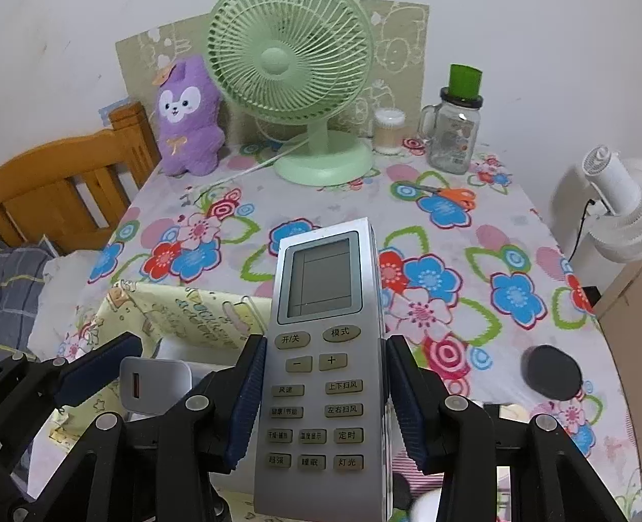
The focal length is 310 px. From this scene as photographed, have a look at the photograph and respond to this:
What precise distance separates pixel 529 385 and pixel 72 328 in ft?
1.824

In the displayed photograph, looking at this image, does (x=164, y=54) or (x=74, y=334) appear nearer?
(x=74, y=334)

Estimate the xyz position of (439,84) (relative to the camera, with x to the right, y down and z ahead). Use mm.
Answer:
(230, -346, 508)

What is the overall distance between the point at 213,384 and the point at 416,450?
0.063 meters

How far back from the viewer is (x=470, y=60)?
1.515 ft

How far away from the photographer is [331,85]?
1.087ft

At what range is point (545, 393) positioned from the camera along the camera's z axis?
0.754 feet

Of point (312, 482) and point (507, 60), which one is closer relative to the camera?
point (312, 482)

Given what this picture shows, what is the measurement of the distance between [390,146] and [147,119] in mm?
503

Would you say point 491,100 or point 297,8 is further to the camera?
point 491,100

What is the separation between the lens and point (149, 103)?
518 mm

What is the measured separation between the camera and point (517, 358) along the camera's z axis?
0.271 m

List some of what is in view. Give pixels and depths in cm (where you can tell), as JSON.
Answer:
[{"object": "purple plush toy", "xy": [190, 115], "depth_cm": 46.4}, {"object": "cotton-swab jar", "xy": [388, 131], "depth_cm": 51.1}, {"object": "box", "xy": [187, 313], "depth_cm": 24.4}, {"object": "white fan", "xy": [633, 207]}, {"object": "green desk fan", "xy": [294, 70], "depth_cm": 31.1}, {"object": "green lid", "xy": [465, 81], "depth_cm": 38.2}]

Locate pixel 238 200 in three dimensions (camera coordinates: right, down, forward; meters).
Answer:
(-0.130, -0.095, 0.473)

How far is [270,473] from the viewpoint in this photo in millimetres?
86

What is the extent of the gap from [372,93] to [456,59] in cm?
18.5

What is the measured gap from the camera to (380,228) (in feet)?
1.347

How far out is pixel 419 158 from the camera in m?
0.532
